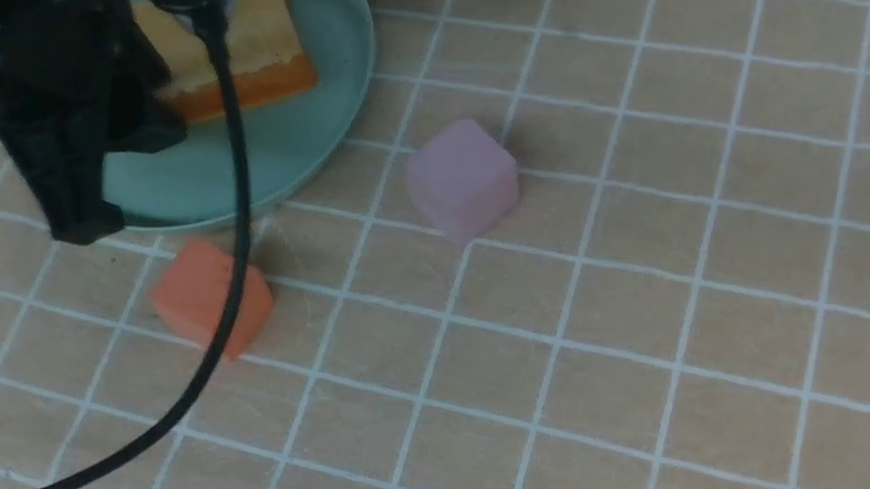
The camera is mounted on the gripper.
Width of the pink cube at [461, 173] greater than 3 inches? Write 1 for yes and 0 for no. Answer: 0
